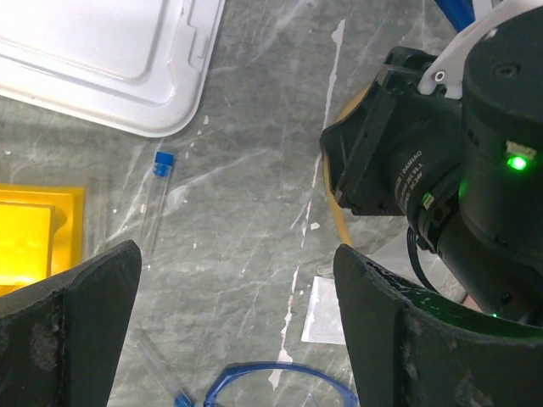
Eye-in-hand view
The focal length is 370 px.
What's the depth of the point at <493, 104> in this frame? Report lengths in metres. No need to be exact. 0.10 meters.
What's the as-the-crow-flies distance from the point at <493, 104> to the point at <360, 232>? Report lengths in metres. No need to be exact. 0.25 meters.
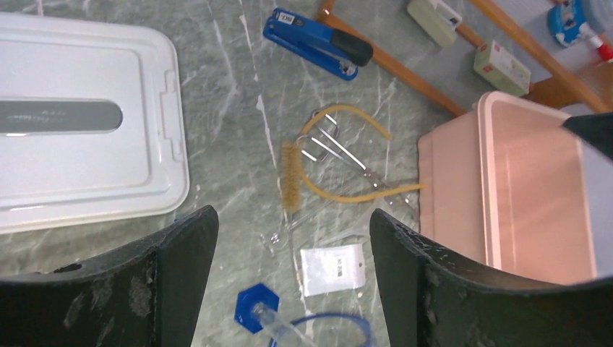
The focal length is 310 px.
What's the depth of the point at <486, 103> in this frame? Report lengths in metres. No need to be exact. 0.39 meters.
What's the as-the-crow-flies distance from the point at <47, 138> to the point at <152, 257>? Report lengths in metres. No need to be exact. 0.31 meters.
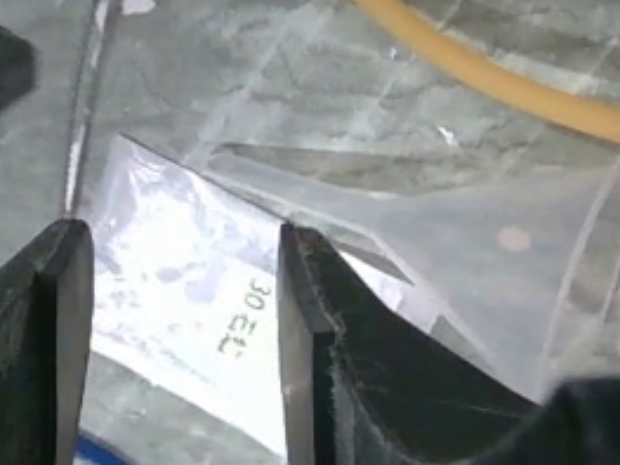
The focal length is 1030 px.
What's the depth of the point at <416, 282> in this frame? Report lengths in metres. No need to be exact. 0.27 meters.
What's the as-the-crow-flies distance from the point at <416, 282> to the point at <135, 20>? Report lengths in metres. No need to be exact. 0.10 meters.
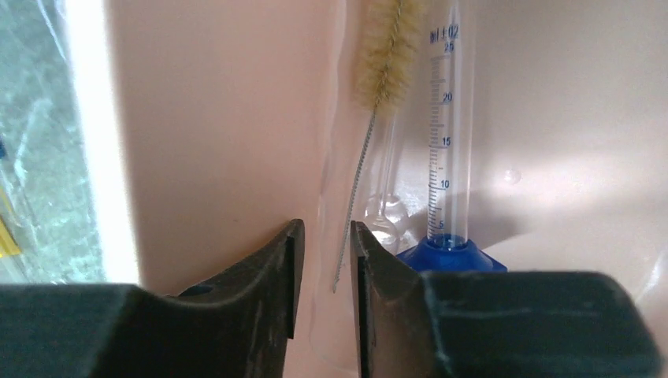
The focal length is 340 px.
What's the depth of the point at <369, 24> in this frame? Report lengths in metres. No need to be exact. 0.17 meters.
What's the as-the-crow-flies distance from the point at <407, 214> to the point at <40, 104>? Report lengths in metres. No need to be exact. 0.31 meters.
